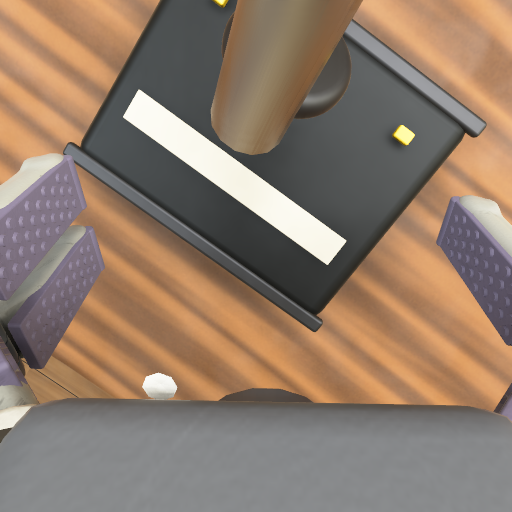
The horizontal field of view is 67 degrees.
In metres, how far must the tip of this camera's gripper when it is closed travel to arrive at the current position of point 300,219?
0.055

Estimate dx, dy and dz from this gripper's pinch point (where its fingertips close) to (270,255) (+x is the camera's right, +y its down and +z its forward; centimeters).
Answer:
(0.4, 1.3, 5.9)

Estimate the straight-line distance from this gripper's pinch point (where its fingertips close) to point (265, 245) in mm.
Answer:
59

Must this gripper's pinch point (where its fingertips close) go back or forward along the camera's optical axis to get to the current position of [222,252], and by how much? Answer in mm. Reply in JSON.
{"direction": "forward", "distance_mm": 61}

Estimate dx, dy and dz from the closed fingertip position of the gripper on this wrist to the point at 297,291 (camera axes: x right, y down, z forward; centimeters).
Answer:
(1.8, 3.1, 6.2)

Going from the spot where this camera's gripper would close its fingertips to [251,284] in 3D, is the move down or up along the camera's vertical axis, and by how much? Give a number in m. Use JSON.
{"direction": "down", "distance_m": 0.028}

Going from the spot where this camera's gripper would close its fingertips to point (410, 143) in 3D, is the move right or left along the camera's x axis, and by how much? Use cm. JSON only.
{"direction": "right", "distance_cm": 6.7}

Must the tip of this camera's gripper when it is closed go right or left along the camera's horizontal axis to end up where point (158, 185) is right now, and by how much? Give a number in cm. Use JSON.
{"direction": "left", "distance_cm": 5.1}

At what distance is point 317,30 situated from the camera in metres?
0.069

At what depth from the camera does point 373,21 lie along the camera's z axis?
20.9cm

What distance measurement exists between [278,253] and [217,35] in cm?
10.3

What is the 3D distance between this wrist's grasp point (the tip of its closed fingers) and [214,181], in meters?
0.060

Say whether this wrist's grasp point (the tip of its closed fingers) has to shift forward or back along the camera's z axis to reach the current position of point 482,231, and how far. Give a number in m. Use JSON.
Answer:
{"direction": "back", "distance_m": 0.024}

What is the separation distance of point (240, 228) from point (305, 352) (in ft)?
0.357

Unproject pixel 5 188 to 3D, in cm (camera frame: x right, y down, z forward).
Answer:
(-6.5, -1.7, 10.0)

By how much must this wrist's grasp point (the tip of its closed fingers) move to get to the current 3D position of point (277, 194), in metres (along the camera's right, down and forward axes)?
(0.007, -0.016, 0.050)

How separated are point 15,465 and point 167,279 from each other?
23.6cm

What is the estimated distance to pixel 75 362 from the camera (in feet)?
0.888

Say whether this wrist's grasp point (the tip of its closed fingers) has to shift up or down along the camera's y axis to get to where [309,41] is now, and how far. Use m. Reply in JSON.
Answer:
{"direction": "up", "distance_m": 0.026}

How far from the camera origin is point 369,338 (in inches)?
9.79
